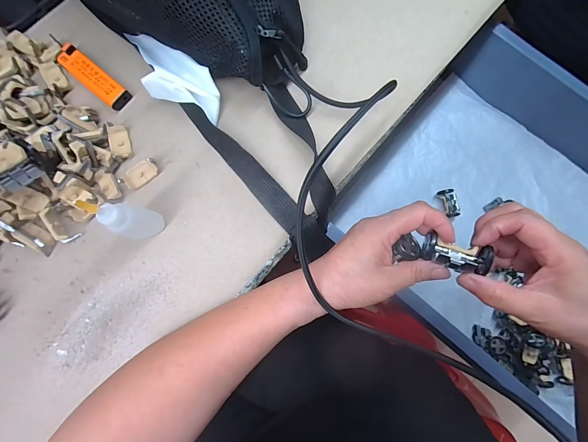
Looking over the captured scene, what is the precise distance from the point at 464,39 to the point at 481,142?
31.4 centimetres

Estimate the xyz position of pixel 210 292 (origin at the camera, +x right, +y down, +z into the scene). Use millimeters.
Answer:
(-76, 65, 277)

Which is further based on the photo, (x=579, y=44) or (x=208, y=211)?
(x=579, y=44)

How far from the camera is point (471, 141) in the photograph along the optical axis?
0.560m

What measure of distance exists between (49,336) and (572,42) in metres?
0.814

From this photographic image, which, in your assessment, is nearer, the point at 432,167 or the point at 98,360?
the point at 98,360

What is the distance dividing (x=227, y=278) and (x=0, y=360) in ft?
0.726

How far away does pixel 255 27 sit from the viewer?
248 mm

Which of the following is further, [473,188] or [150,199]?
[473,188]

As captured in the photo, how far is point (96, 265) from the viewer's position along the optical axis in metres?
0.286

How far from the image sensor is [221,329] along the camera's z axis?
233 mm

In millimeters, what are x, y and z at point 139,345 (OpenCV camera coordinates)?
(-141, 113, 276)

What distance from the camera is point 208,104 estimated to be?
0.935ft

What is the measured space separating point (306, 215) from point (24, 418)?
0.314 meters

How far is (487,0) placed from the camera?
30.6cm

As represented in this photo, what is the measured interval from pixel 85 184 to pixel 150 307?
0.424 ft

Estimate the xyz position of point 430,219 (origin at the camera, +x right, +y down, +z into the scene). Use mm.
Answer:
(106, -1, 235)

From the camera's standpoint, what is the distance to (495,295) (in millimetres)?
225

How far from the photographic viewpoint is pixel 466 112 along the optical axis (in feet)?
1.842

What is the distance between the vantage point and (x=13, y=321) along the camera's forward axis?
283mm

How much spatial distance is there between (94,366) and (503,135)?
27.44 inches
